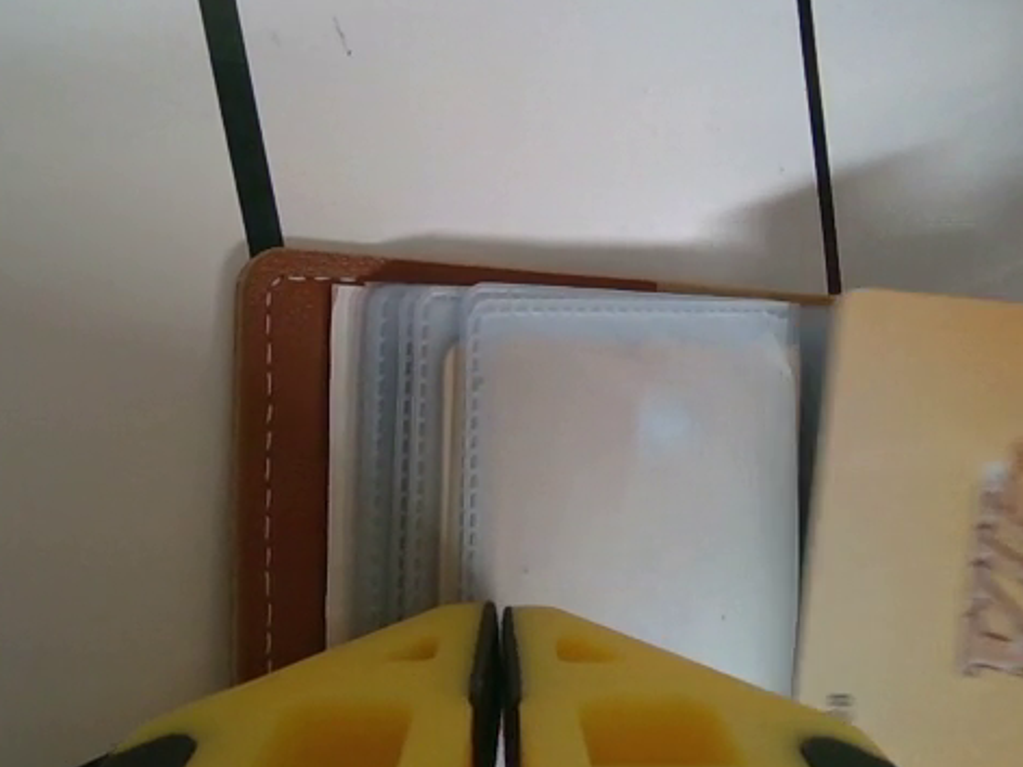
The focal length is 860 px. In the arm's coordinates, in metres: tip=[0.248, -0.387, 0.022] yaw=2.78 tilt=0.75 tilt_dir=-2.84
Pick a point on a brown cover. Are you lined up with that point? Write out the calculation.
Brown cover: pixel (282, 284)
Spot straight below the gripper: (429, 609)
Error right in the picture ~ -0.020 m
Error up in the picture ~ 0.038 m
Picture right, in the arm's axes = (cos(yaw), sin(yaw)) = (cos(2.78), sin(2.78)) = (-0.935, 0.354)
Picture up, in the arm's axes = (-sin(yaw), cos(yaw)) = (-0.354, -0.935)
Move = error right * picture right + error up * picture up = -0.020 * (-0.935, 0.354) + 0.038 * (-0.354, -0.935) = (0.005, -0.043) m
New position = tip + move = (0.248, -0.387) + (0.005, -0.043) = (0.253, -0.430) m
Length of the move = sqrt(0.005**2 + (-0.043)**2) = 0.043 m
Lined up (within 0.02 m)? 0.043 >= 0.02, so no
